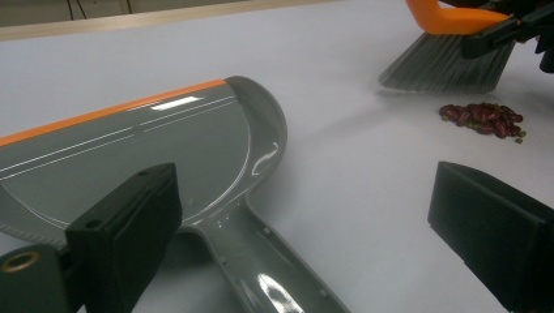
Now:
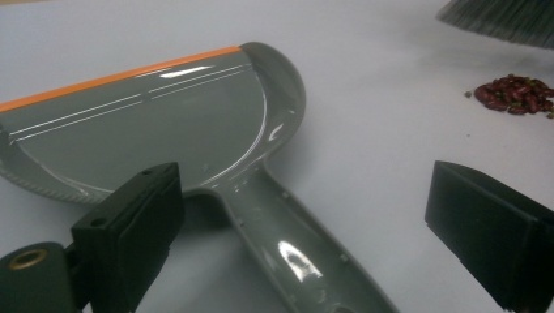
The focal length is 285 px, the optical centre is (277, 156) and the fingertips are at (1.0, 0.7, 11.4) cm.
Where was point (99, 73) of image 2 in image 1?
[91, 107]
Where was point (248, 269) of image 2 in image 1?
[231, 307]
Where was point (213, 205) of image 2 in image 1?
[196, 243]
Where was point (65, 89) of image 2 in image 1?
[55, 124]
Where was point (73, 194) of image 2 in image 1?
[57, 237]
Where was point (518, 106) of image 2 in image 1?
[489, 131]
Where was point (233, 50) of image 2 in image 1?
[219, 83]
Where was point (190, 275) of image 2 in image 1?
out of view
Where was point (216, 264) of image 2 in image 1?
[199, 302]
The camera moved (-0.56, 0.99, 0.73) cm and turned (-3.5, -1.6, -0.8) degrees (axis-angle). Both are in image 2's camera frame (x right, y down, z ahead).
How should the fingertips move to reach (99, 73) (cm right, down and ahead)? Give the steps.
Same point in image 1: (91, 107)
Lens distortion: small, but there's too little parallax to triangulate reliably
Depth by eye ≈ 21.9 cm
Right of the camera ≈ -13.8 cm
Down from the camera ≈ -6.5 cm
From the fingertips = (right, down, depth) - fingertips = (-13.8, -6.5, 21.9) - (1.0, 0.7, 11.4) = (-14.8, -7.2, 10.5) cm
Would closing now pinch that exact spot? no
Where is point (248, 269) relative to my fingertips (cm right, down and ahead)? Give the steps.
Same point in image 1: (231, 307)
Lens distortion: small, but there's too little parallax to triangulate reliably
Depth by eye ≈ 13.4 cm
Right of the camera = (x - centre x) * depth / focal length = (248 - 277) * 13.4 / 285 = -1.4 cm
Down from the camera = (y - centre y) * depth / focal length = (269 - 156) * 13.4 / 285 = 5.3 cm
From the fingertips = (right, down, depth) - fingertips = (-1.4, 5.3, 13.4) - (1.0, 0.7, 11.4) = (-2.4, 4.6, 2.0) cm
Would closing now pinch that exact spot? no
